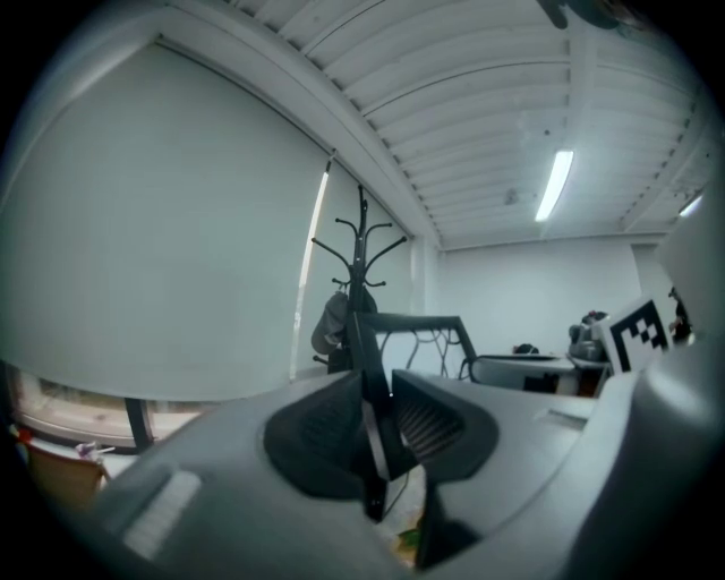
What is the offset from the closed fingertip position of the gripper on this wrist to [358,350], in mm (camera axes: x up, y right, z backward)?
(8, -15, -8)

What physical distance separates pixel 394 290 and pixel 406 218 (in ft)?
3.28

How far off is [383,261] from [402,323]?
1664 millimetres

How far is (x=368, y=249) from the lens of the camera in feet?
5.11

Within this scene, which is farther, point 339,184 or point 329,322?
point 339,184

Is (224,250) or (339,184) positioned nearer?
(224,250)

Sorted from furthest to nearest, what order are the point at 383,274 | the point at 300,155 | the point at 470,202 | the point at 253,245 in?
the point at 470,202 → the point at 383,274 → the point at 300,155 → the point at 253,245

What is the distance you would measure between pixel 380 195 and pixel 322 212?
0.91 m

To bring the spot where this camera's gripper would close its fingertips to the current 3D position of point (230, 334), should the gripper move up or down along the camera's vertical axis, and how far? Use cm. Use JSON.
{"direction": "down", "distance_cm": 16.6}

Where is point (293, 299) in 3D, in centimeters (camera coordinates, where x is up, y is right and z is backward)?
(-7.3, -43.4, -94.5)

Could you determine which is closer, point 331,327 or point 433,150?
point 331,327

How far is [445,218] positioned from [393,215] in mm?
987

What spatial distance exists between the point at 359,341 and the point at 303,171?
4.235 feet

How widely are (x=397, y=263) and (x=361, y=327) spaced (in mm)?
1974

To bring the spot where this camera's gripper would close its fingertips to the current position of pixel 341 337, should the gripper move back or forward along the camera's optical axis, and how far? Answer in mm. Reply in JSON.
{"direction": "forward", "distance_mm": 525}

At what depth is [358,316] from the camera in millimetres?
129

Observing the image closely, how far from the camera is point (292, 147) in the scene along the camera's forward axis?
918 millimetres

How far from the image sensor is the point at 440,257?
3.19 metres

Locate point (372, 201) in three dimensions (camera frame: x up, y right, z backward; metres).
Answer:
(0.893, 0.034, -1.667)

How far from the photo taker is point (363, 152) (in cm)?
128.1

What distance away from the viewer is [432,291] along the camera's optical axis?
2.55 metres

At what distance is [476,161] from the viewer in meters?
1.36

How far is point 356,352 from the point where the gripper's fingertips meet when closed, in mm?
20

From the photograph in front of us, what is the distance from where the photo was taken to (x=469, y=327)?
2.65 m

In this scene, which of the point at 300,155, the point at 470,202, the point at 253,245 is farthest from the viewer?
the point at 470,202

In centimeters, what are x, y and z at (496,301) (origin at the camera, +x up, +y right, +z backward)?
(-25.0, 213.7, -247.7)

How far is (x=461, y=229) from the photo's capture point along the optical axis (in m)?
2.65
